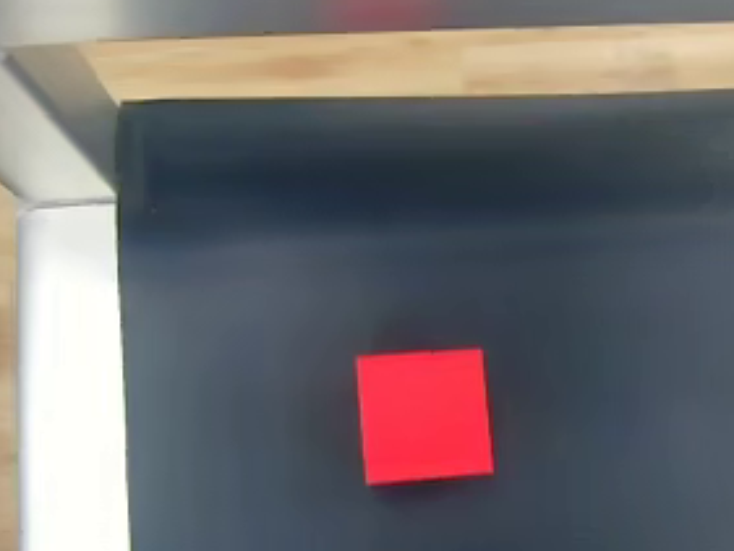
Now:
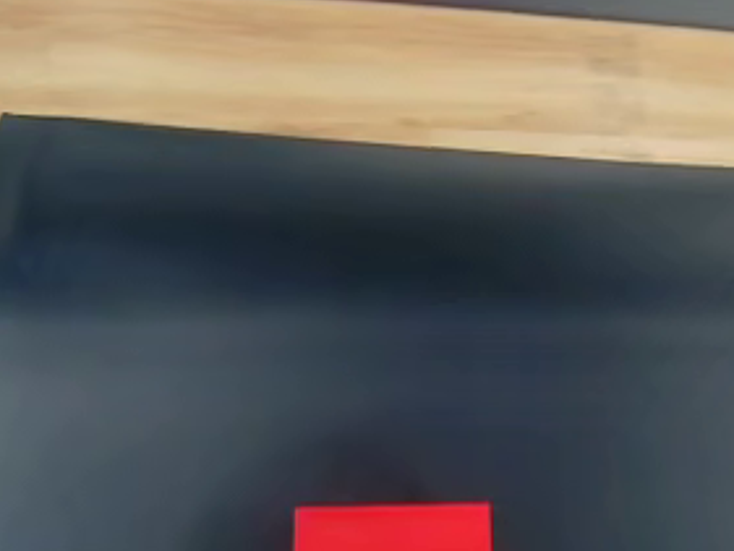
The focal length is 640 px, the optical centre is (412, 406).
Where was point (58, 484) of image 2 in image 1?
[202, 371]
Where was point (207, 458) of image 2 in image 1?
[303, 348]
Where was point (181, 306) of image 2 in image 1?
[273, 237]
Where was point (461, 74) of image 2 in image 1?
out of view
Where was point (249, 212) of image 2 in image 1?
[316, 159]
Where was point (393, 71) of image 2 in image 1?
out of view
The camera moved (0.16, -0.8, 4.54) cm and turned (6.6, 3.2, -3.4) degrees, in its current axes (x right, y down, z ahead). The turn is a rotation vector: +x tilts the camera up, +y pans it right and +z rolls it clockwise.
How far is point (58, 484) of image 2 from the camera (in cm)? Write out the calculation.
In image 1: (202, 371)
Lens distortion: small
Corrected for the turn = (202, 371) rotated by (-6.6, -3.2, 3.4) degrees = (162, 431)
Parallax in x = 162 - 58 = 104 px
Pixels from centre = 162 - 412 = -250 px
Depth = (focal length * move right - pixels from centre * move ahead) / parallax = (640 * 0.16 - (-250) * 4.54) / 104 = (102.4 - (-1135)) / 104 = 1237.4 / 104 = 11.9 cm
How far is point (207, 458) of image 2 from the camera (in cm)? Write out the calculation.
In image 1: (303, 348)
Lens distortion: small
Corrected for the turn = (303, 348) rotated by (-6.6, -3.2, 3.4) degrees = (268, 414)
Parallax in x = 268 - 207 = 61 px
Pixels from centre = 268 - 412 = -144 px
Depth = (focal length * move right - pixels from centre * move ahead) / parallax = (640 * 0.16 - (-144) * 4.54) / 61 = (102.4 - (-653.76)) / 61 = 756.16 / 61 = 12.4 cm
